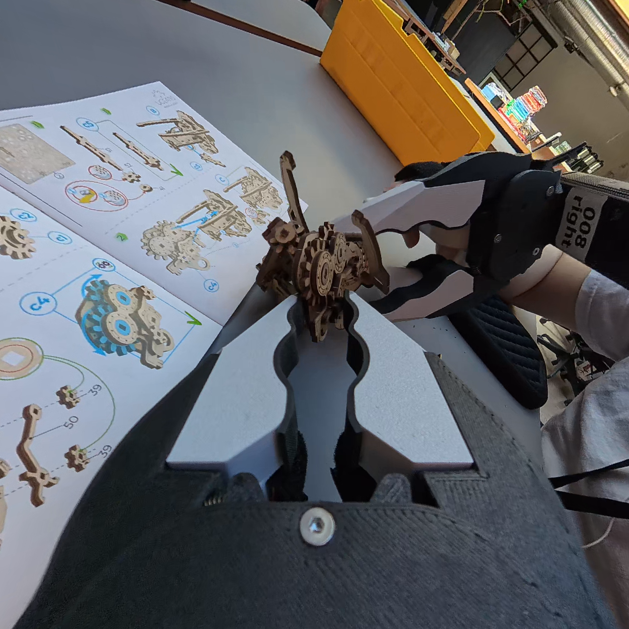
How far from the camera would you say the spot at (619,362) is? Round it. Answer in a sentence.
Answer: The spot at (619,362) is at a depth of 32 cm.
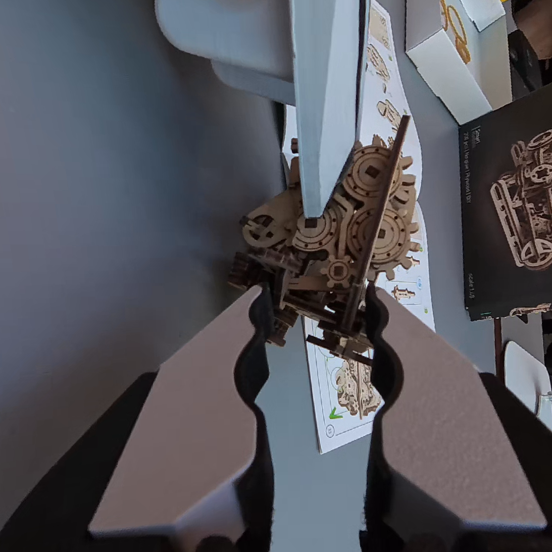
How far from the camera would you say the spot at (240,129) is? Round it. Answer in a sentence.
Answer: The spot at (240,129) is at a depth of 20 cm.
